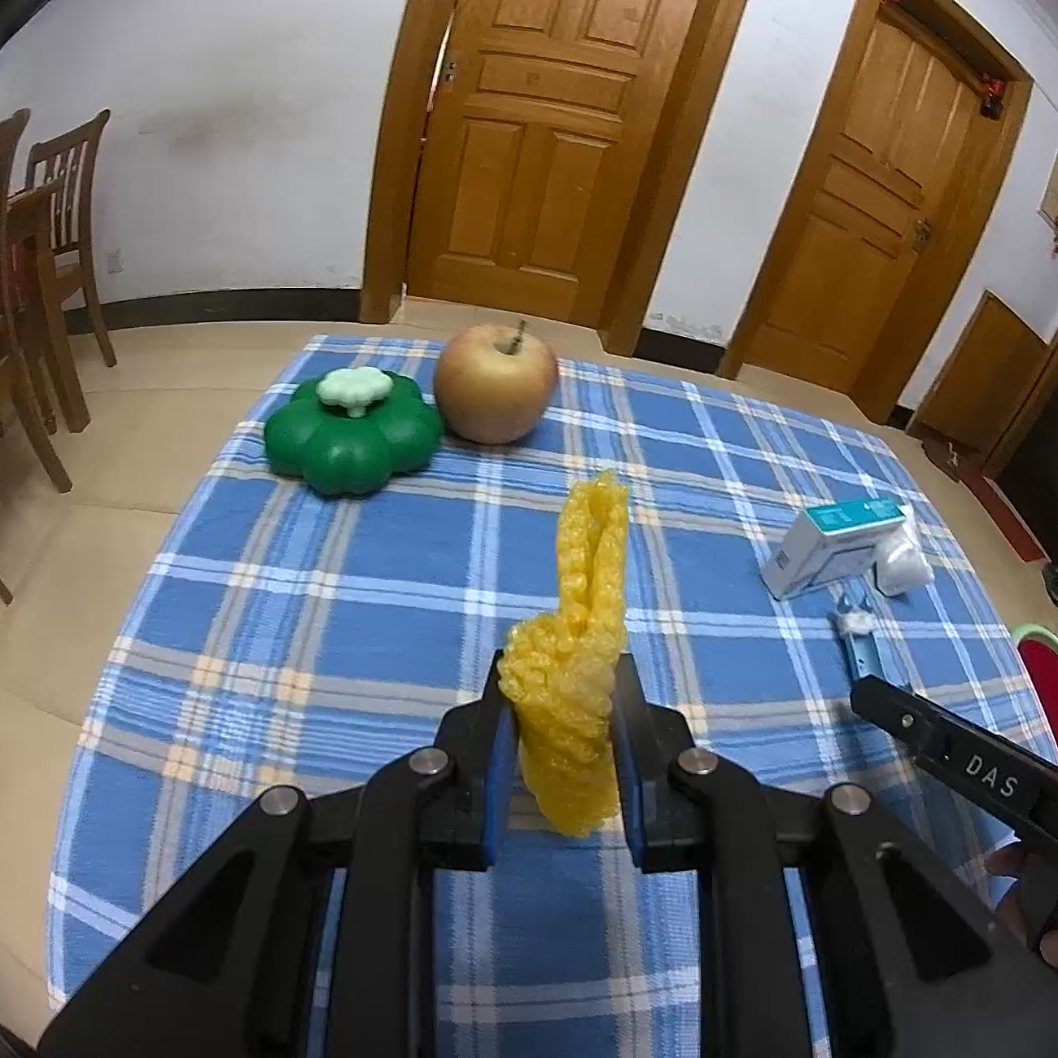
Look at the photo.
Determine whether the apple is wider than 40 millimetres. Return a boolean.
True

Depth reading at the apple? Answer in millimeters. No need to be exact. Spell it out.
Two hundred forty-three millimetres

Say how far the small teal-and-white box at (831, 541) is from the green toy at (343, 453). Answer in millimeters. No need to be exact. Spell it out.
Two hundred thirty-five millimetres

